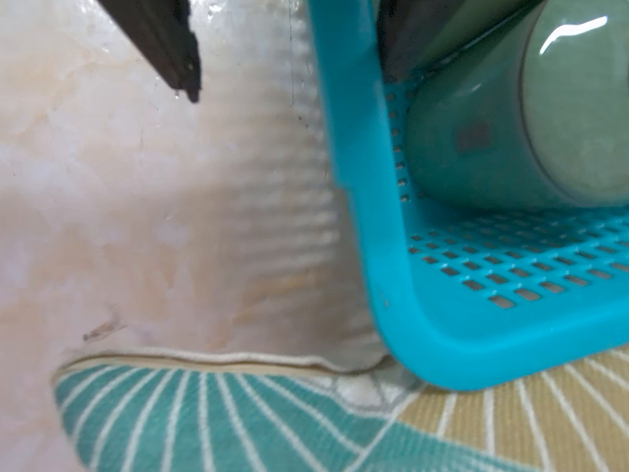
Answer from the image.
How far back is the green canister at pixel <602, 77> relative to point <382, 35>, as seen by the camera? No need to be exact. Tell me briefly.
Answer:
0.03 m behind.
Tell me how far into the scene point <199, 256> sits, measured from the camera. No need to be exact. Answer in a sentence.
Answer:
It's 0.18 m away.
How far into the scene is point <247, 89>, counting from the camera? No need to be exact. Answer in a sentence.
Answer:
The depth is 0.18 m.
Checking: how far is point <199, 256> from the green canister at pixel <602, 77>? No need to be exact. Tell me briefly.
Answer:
Around 0.18 m.
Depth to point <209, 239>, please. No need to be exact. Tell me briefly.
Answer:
Looks like 0.18 m.
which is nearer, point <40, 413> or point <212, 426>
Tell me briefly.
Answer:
Looks like point <212, 426>.
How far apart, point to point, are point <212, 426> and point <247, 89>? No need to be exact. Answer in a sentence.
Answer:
My estimate is 0.15 m.
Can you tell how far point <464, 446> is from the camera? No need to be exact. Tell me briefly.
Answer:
Roughly 0.09 m.
